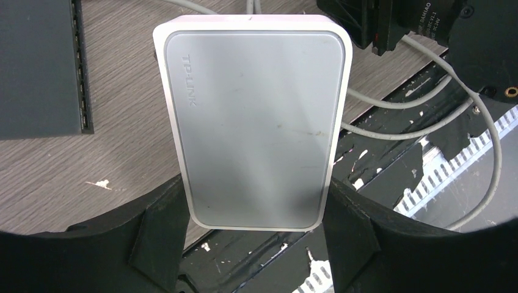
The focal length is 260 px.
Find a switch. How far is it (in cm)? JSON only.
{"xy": [253, 122], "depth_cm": 10.6}
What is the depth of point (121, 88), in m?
0.250
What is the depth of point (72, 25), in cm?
22.1
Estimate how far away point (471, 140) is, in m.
0.318
